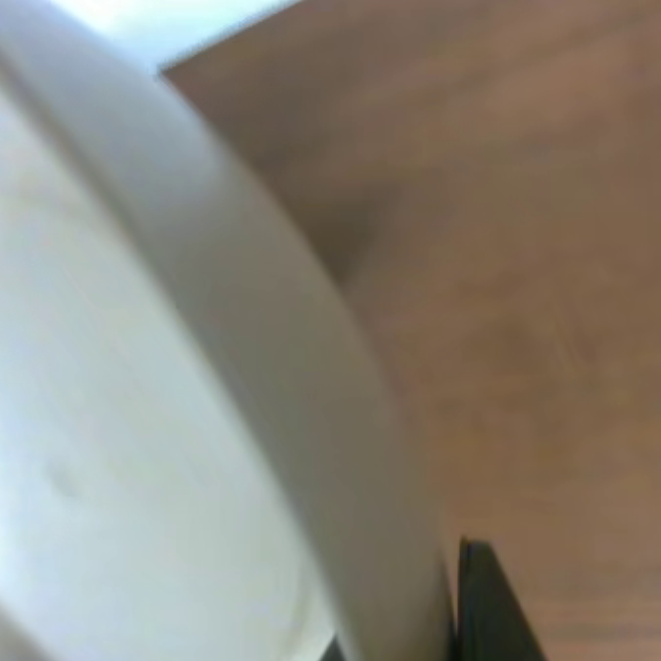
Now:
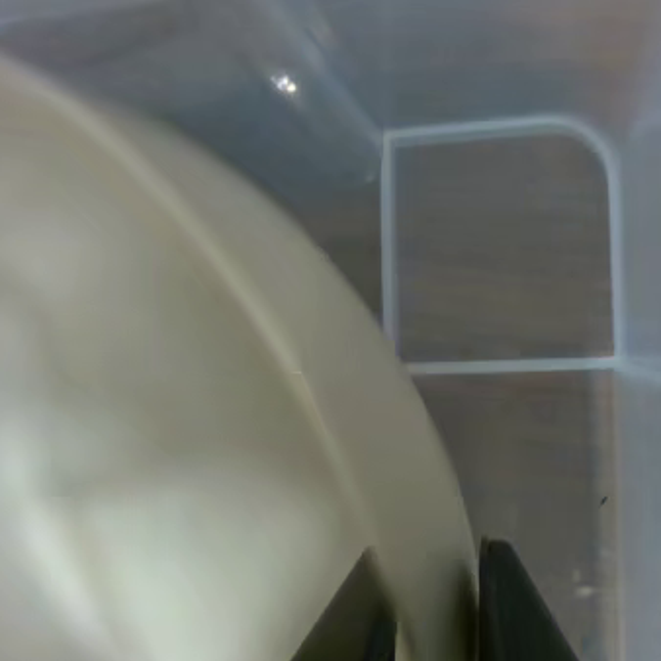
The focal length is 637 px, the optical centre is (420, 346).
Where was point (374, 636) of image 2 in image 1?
on the gripper
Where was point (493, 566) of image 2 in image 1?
on the gripper
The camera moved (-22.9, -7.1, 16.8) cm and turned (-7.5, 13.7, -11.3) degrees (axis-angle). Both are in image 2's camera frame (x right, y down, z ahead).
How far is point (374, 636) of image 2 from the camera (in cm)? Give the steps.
In image 1: it moves with the camera, so can't triangulate
Estimated depth ≈ 6.9 cm
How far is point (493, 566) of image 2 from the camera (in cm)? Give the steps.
In image 1: it moves with the camera, so can't triangulate
Estimated depth ≈ 8.3 cm
